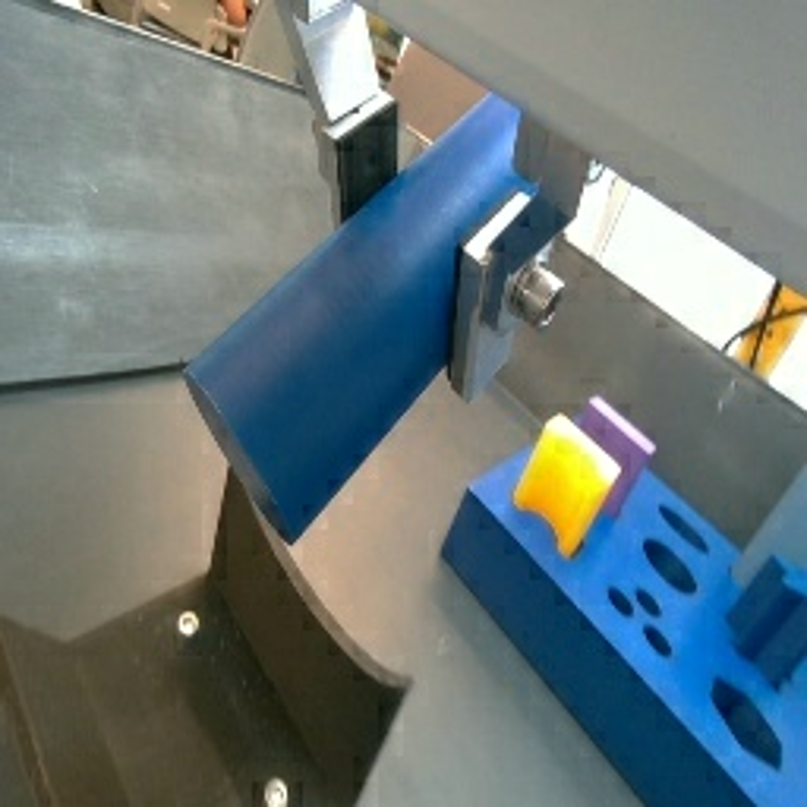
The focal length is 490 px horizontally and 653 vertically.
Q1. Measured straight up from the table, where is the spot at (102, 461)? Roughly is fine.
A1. around 0 centimeters

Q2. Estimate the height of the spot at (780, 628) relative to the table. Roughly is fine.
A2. around 8 centimeters

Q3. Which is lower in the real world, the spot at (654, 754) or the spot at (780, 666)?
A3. the spot at (654, 754)

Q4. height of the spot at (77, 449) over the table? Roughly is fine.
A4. around 0 centimeters

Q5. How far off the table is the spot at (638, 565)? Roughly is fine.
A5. around 5 centimeters

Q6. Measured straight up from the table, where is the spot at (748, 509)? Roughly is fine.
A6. around 6 centimeters

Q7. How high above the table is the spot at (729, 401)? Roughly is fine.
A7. around 12 centimeters

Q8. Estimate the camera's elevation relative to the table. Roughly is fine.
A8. around 23 centimeters

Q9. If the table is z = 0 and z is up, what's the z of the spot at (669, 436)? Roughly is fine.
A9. around 7 centimeters

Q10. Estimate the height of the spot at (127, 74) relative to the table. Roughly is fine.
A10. around 13 centimeters

